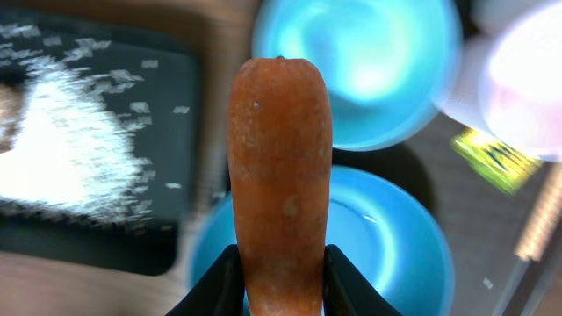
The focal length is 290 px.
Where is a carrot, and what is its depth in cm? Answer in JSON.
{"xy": [279, 115], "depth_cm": 6.5}
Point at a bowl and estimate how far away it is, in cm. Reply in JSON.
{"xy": [385, 233], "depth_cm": 25.5}
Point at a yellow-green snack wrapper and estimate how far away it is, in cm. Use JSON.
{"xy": [502, 165], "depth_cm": 22.9}
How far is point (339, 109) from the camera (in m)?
0.222
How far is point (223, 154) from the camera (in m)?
0.241
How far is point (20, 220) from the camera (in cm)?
26.0
